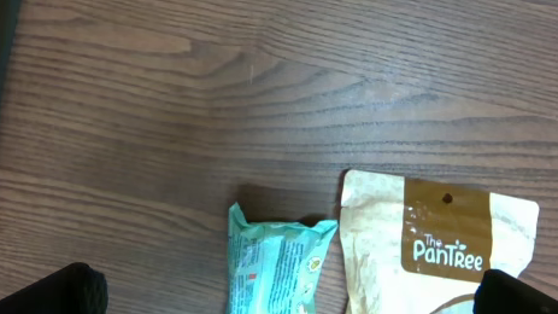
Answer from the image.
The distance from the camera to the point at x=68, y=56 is 287 mm.
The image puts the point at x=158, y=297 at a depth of 304 mm.
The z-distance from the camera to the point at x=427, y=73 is 289 mm.
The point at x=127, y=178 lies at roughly 295 mm from the camera.
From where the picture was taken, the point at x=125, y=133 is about 292 mm away.
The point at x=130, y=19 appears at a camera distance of 285 mm.
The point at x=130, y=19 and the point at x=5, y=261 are 206 mm apart.
